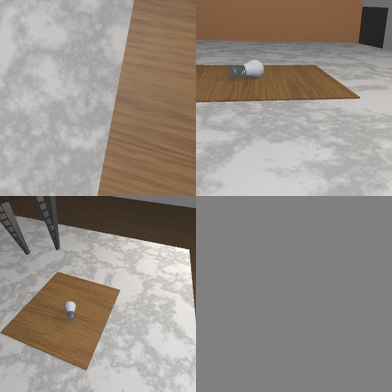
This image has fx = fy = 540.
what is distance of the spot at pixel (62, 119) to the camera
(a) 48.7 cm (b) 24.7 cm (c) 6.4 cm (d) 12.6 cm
a
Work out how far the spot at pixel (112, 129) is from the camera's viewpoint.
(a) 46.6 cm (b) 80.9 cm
a
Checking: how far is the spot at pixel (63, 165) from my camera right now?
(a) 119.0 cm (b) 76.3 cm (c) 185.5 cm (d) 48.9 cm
d
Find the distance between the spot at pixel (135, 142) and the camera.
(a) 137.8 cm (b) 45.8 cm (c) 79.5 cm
b
